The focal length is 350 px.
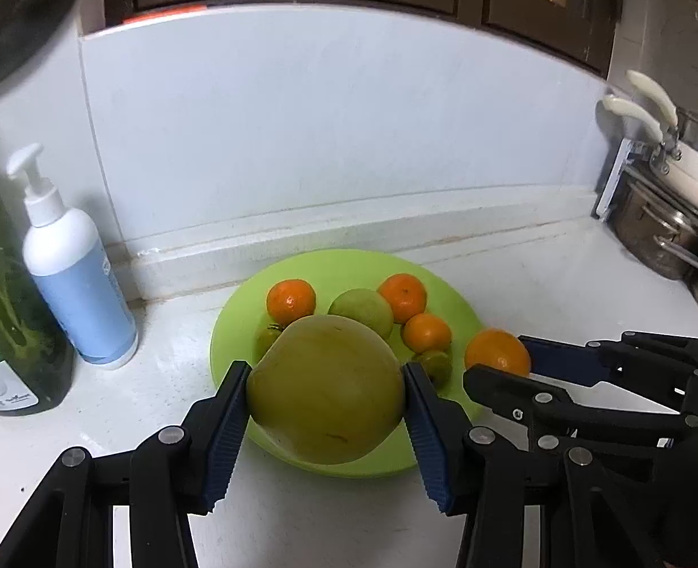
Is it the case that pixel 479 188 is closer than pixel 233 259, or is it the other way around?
pixel 233 259

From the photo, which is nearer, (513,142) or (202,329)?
(202,329)

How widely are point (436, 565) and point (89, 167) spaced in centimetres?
38.0

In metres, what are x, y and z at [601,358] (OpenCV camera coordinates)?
(0.118, 0.035, 0.129)

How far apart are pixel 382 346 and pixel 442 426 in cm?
3.4

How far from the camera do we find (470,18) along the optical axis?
12.25 inches

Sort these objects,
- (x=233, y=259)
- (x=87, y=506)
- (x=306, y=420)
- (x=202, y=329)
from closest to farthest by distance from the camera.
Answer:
1. (x=87, y=506)
2. (x=306, y=420)
3. (x=202, y=329)
4. (x=233, y=259)

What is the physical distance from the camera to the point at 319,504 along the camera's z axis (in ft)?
0.617

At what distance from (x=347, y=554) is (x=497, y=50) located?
453 mm

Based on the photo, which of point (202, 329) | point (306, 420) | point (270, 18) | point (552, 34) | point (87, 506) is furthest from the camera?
point (552, 34)

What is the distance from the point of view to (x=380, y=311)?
0.257 metres

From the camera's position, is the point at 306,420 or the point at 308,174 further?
the point at 308,174

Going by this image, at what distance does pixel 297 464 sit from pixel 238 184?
0.229 meters

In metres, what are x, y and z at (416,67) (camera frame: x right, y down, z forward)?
(0.066, -0.198, 0.273)

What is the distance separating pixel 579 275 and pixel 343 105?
0.365m

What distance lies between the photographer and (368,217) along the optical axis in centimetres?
35.5

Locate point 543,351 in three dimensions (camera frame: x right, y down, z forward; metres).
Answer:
(0.100, 0.034, 0.156)

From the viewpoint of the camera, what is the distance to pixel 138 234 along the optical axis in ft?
0.894

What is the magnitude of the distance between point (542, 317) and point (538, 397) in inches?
10.14

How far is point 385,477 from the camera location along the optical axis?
205 millimetres

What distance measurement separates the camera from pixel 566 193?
0.477 metres

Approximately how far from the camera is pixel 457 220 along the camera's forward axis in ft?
1.318

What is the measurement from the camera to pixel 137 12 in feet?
0.633
